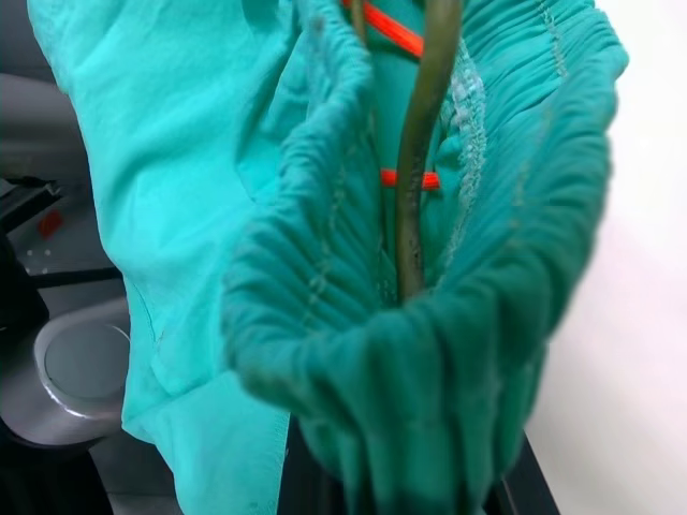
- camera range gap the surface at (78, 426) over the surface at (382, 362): 23 centimetres
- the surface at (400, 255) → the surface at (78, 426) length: 30 centimetres
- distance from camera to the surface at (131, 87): 15 centimetres
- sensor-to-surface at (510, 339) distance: 7 centimetres
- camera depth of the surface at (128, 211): 15 centimetres
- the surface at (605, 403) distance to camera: 19 centimetres
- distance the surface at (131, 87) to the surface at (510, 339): 15 centimetres
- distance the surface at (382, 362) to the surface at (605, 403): 18 centimetres
